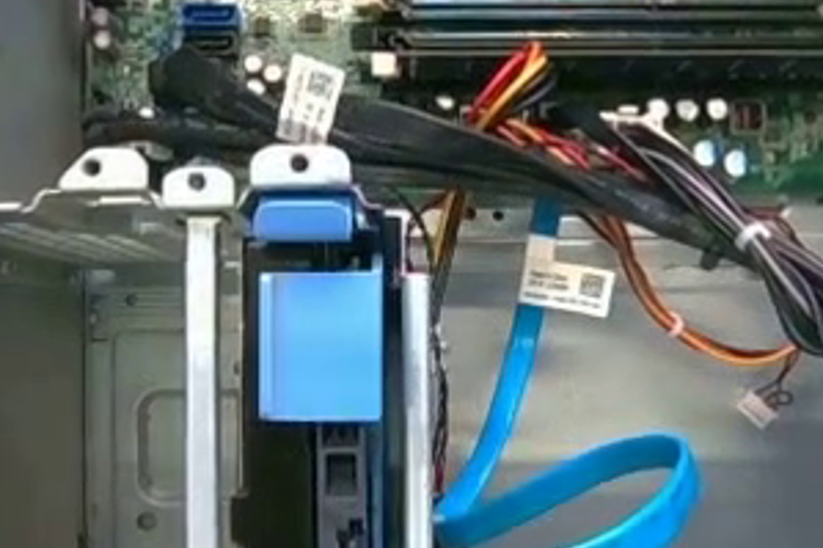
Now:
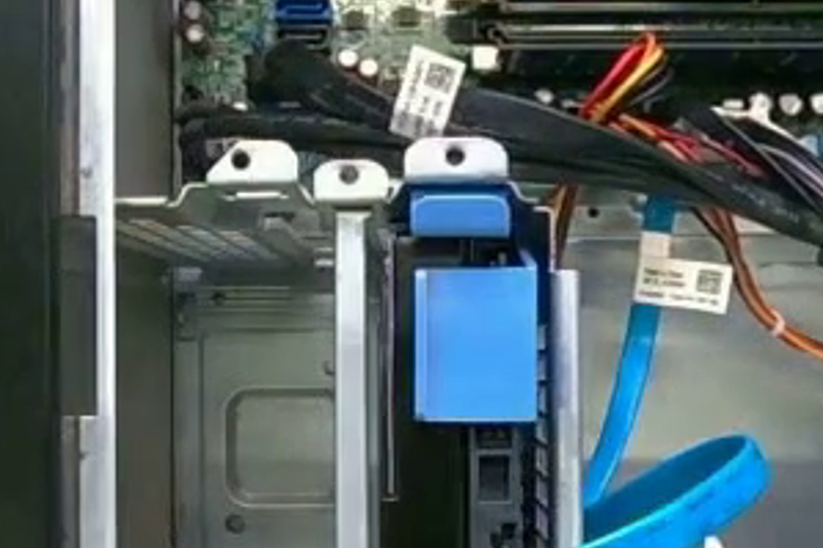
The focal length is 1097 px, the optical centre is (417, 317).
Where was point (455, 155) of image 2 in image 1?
[299, 162]
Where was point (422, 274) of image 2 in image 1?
[267, 277]
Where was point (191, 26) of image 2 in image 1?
[98, 32]
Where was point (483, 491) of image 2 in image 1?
[330, 489]
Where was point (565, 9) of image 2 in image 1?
[467, 16]
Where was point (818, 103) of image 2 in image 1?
[715, 108]
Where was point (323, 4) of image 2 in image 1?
[230, 10]
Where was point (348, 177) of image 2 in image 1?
[195, 184]
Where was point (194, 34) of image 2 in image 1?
[101, 40]
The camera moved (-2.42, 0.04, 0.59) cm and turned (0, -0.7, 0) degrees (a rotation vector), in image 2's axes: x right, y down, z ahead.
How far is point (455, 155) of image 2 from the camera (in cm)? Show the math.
Match in image 1: (299, 162)
Lens distortion: small
Without the rotation = (299, 162) rotated by (0, 0.7, 0) degrees = (313, 162)
Shift in x = 313 - 455 = -142 px
Pixels from centre = 313 - 417 = -104 px
Depth = (focal length * move right - pixels from centre * move ahead) / shift = (1097 * (-2.42) - (-104) * 0.59) / (-142) = (-2654.74 - (-61.36)) / (-142) = -2593.38 / (-142) = 18.3 cm
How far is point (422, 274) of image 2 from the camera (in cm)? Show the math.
Match in image 1: (267, 277)
Lens distortion: small
Without the rotation = (267, 277) rotated by (0, 0.7, 0) degrees = (281, 277)
Shift in x = 281 - 422 = -141 px
Pixels from centre = 281 - 417 = -136 px
Depth = (focal length * move right - pixels from centre * move ahead) / shift = (1097 * (-2.42) - (-136) * 0.59) / (-141) = (-2654.74 - (-80.24)) / (-141) = -2574.5 / (-141) = 18.3 cm
